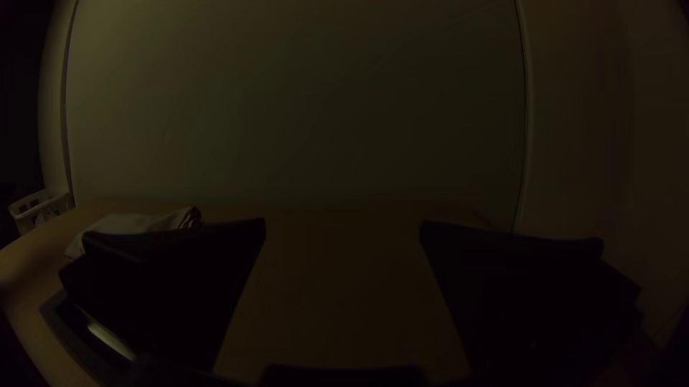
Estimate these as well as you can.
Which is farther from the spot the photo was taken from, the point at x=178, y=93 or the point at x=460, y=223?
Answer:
The point at x=178, y=93 is the more distant one.
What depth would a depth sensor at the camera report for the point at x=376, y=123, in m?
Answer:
Looks like 0.568 m.
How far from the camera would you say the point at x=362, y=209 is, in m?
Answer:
Maybe 0.533 m.
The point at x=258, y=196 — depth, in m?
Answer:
Somewhere near 0.598 m.
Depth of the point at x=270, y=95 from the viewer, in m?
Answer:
Approximately 0.554 m.
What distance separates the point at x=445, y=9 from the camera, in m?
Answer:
About 0.514 m.
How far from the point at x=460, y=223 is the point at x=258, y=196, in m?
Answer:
The distance is about 0.473 m.
